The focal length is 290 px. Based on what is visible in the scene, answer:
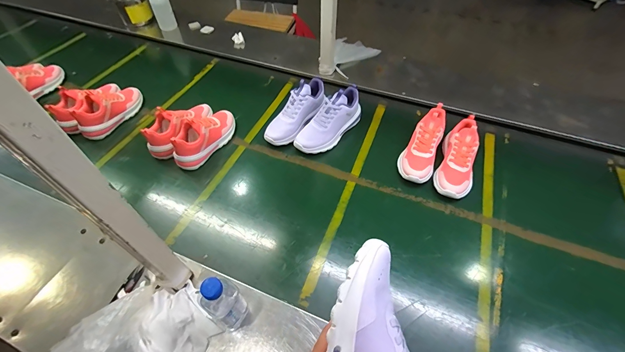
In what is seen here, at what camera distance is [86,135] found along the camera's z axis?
89.8 centimetres

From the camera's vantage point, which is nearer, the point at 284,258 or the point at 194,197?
the point at 284,258

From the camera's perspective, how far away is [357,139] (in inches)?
36.30

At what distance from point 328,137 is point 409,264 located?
0.415 m

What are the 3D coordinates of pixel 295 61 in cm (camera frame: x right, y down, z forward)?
(-6.8, -46.2, 117.3)

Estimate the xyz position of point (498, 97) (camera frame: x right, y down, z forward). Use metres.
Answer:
(0.630, -0.266, 0.989)

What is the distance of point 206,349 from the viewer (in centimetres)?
53.7

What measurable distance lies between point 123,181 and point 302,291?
2.025 feet

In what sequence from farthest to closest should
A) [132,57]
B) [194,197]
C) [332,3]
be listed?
[132,57], [332,3], [194,197]

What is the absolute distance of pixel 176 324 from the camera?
533 millimetres

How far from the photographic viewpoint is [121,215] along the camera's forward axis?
1.318ft

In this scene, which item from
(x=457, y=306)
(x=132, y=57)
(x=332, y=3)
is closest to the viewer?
(x=457, y=306)

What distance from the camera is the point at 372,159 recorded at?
2.821 feet

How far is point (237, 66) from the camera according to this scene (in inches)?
44.90

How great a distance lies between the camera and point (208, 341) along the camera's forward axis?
1.784ft

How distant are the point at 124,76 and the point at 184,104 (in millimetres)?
420

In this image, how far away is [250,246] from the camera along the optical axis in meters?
0.699

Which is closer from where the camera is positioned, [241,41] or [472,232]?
[472,232]

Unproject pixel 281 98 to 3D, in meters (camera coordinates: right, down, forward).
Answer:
(-0.113, -0.278, 1.050)

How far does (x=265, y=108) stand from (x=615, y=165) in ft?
3.544

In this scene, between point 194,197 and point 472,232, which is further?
point 194,197

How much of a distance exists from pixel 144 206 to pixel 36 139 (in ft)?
1.758

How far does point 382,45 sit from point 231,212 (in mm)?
2124
